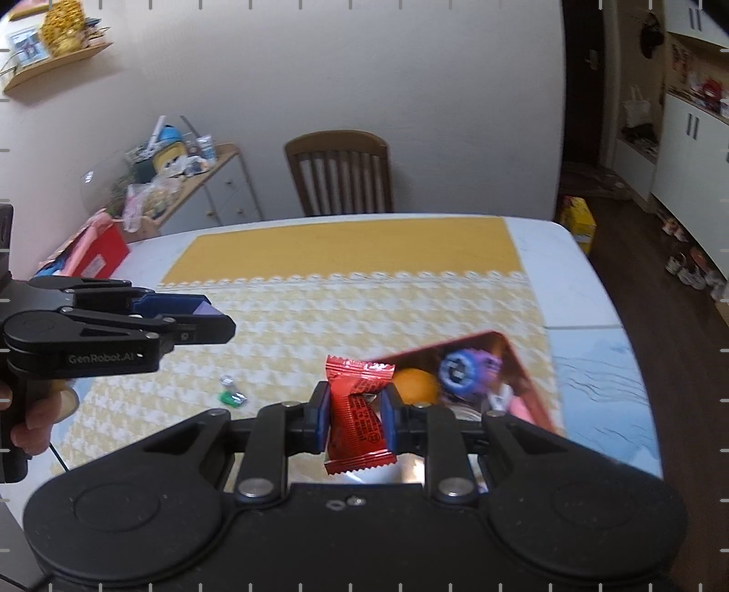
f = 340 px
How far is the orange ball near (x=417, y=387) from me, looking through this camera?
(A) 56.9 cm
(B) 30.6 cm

(B)

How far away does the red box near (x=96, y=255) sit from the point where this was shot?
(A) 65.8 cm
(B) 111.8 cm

(A)

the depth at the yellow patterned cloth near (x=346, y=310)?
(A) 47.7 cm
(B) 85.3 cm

(A)

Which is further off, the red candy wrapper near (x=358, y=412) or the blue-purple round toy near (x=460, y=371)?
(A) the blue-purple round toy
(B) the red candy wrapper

(A)

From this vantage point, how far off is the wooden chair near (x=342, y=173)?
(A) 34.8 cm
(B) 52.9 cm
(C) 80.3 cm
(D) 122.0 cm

(D)

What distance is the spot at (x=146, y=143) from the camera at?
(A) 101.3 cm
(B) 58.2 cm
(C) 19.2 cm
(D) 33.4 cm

(A)

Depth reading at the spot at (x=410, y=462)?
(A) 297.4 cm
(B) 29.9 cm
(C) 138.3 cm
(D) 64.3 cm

(B)

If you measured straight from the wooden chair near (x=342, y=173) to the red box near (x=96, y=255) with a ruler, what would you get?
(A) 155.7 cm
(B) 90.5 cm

(B)

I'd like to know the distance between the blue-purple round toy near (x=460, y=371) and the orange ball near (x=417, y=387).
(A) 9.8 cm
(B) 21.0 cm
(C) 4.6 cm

(C)

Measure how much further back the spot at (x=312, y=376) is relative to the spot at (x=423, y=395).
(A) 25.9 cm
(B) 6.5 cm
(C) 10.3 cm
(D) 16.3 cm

(C)

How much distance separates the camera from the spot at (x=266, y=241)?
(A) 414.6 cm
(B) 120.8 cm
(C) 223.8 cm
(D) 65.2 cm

(D)

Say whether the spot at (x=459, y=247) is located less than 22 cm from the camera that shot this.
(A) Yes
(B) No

(B)

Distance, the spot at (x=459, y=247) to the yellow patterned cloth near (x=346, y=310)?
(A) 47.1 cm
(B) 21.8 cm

(B)

